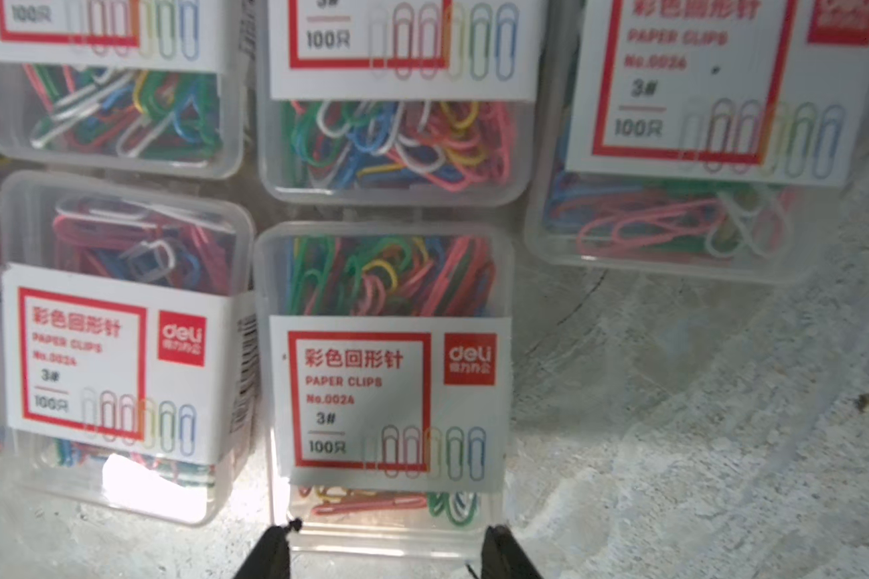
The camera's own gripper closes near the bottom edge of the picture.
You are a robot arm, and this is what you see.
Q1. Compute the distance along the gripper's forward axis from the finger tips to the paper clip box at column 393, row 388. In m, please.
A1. roughly 0.011 meters

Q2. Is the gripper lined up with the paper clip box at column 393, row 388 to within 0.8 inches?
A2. no

